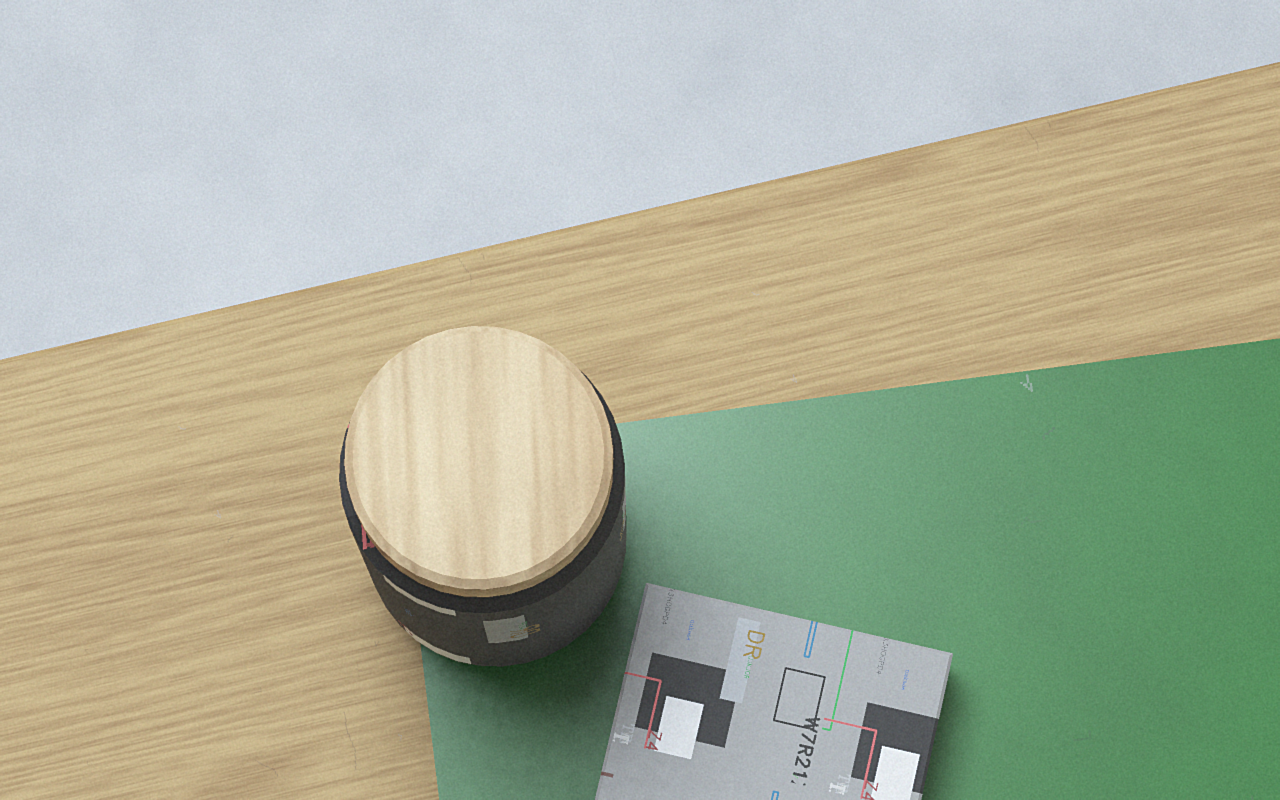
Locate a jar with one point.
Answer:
[486,495]

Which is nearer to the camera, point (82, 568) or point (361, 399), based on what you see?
point (361, 399)

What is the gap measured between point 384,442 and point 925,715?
0.544 feet

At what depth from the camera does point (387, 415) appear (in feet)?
2.874

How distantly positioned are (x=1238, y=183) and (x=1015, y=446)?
0.092 m

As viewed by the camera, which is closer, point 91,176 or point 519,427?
point 519,427

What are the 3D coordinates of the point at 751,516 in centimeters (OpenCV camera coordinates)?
(2.8, 3.0, 98.7)

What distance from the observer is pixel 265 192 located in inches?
64.97

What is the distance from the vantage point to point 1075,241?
1.004 metres

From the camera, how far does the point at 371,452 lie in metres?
0.874

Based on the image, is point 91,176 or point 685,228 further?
point 91,176

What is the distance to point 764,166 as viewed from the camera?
5.421ft

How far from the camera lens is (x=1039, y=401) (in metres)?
0.993

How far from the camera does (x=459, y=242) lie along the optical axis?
1.646 m

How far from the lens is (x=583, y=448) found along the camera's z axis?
87.4 cm

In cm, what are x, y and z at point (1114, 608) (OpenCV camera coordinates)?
(12.0, 5.3, 98.2)

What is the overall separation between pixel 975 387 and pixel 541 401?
0.159 meters

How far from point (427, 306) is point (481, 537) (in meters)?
0.143
